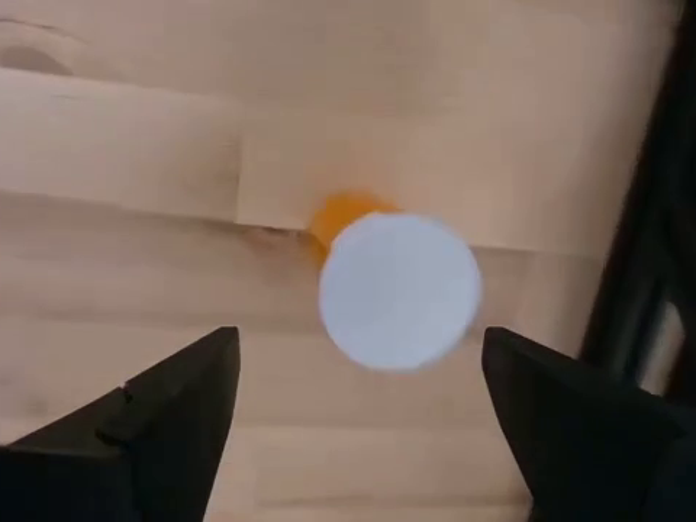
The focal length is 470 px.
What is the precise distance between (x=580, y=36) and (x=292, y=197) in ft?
0.415

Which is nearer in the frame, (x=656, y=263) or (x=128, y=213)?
(x=128, y=213)

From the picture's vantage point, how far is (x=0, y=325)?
0.567 ft

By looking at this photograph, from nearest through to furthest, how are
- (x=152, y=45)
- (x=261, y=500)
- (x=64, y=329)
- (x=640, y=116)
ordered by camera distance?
(x=152, y=45) → (x=64, y=329) → (x=640, y=116) → (x=261, y=500)

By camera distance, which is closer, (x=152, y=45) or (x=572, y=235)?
(x=152, y=45)

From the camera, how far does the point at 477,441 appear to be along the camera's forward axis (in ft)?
0.763

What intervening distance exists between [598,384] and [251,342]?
0.144 m

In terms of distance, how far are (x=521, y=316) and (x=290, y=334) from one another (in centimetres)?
10.4

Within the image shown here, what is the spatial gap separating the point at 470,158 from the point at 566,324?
0.093m

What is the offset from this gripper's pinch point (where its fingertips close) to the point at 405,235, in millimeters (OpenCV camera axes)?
(11, -26, 15)

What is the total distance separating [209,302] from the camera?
0.611ft

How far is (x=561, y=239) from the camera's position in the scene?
0.208 m

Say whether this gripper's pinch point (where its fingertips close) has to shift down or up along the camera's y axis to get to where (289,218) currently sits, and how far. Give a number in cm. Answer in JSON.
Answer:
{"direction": "up", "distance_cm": 3.6}

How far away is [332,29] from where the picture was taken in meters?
0.166

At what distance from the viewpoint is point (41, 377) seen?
18.2 centimetres

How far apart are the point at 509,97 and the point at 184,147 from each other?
0.125 m

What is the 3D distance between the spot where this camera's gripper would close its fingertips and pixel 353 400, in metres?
0.112

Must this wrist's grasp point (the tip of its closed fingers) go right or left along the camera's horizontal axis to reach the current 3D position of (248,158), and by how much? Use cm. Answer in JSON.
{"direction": "left", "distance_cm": 4.1}

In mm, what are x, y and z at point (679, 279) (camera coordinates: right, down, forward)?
(130, 7, 190)

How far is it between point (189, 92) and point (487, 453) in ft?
0.698

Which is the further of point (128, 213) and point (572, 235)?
point (572, 235)

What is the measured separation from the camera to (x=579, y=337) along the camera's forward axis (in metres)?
0.226

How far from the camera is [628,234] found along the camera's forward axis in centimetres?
20.9

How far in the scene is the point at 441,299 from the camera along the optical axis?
0.424 feet

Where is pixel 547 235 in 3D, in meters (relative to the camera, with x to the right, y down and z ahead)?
(0.085, -0.011, 0.206)

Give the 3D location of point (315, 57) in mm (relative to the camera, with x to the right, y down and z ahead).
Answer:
(-12, -73, 168)

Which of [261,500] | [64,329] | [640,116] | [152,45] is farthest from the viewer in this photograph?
[261,500]
